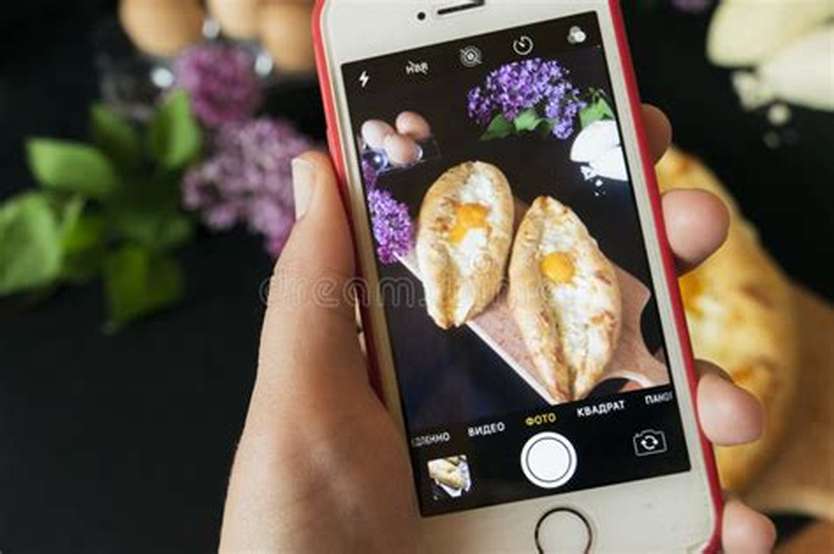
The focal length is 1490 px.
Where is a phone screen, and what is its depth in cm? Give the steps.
Location: (512, 266)
Edges: (470, 37), (555, 491)
Span in pixels = sqrt((555 - 470)^2 + (491 - 37)^2) = 462 px
Actual span: about 8.7 cm
Distance = focal length * actual span / span in pixels = 1490 * 8.7 / 462 = 28.1 cm
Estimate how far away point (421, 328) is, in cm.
28.1
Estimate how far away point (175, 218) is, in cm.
36.4
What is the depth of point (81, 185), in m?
0.355
